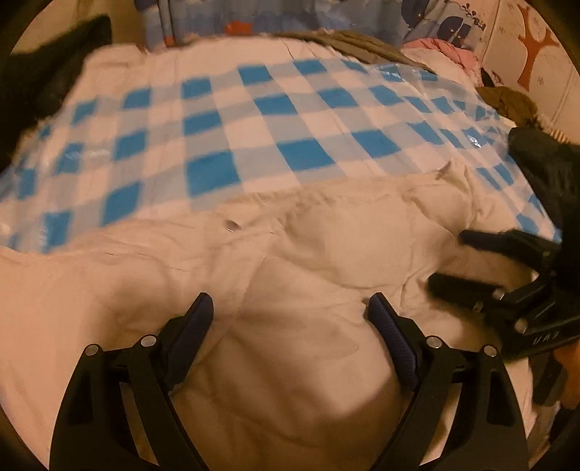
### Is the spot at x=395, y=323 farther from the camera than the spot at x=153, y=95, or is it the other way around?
Probably the spot at x=153, y=95.

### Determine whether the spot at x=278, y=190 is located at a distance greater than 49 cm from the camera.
no

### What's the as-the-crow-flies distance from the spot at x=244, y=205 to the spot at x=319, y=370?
Close to 12.4 cm.

